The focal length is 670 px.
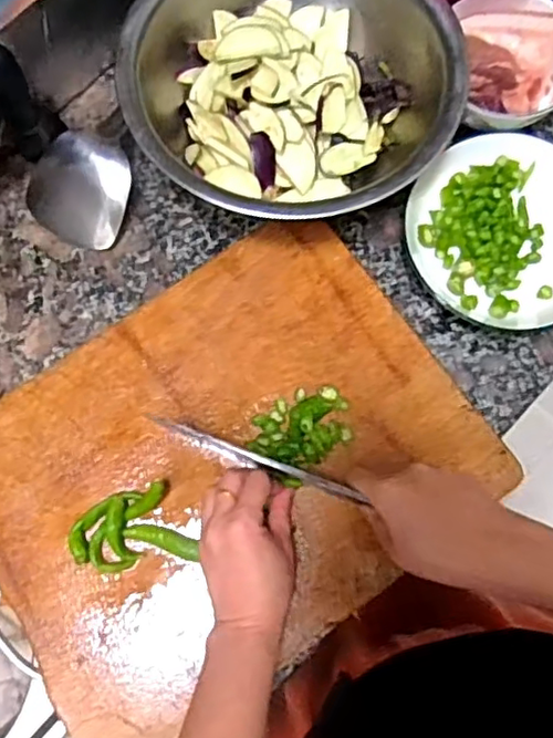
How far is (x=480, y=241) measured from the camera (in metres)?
0.570

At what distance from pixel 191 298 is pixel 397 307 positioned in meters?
0.176

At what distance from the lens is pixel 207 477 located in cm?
52.9

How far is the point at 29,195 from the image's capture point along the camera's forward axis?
1.939ft

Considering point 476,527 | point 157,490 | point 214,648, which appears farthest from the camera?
point 157,490

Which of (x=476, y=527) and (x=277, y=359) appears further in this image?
(x=277, y=359)

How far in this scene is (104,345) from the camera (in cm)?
54.4

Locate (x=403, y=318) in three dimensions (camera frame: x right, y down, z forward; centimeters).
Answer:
(10.6, -4.3, 56.6)

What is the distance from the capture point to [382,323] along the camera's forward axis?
0.555 metres

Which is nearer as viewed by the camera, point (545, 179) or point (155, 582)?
point (155, 582)

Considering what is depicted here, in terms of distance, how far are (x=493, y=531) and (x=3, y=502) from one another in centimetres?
36.0

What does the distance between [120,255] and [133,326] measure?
7.7cm

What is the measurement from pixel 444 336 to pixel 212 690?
0.332 metres

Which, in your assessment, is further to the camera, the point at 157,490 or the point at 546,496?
the point at 546,496

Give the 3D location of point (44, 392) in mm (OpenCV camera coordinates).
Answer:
(-188, 19, 535)

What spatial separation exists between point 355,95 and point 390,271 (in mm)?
153

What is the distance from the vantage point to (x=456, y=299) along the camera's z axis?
0.566 m

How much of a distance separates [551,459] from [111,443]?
95.7cm

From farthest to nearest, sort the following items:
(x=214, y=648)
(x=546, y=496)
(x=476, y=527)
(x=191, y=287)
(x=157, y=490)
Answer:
(x=546, y=496) → (x=191, y=287) → (x=157, y=490) → (x=214, y=648) → (x=476, y=527)

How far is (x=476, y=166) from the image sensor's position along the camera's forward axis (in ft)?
1.934

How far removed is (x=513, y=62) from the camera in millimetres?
566

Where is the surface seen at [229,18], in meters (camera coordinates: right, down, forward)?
(-0.043, -0.316, 0.597)

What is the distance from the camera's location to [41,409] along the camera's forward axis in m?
0.532
